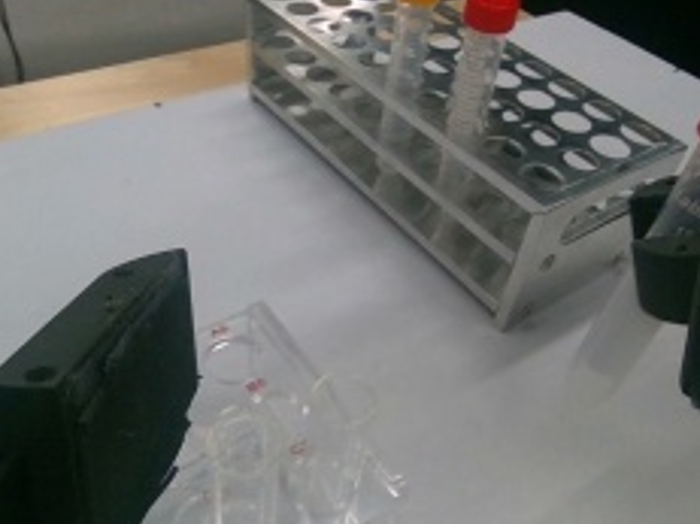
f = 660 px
the metal tube rack at column 519, row 155 depth estimate - 29 centimetres.
the spot at pixel column 428, row 413 camera range - 27 centimetres.
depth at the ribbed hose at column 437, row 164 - Not found.
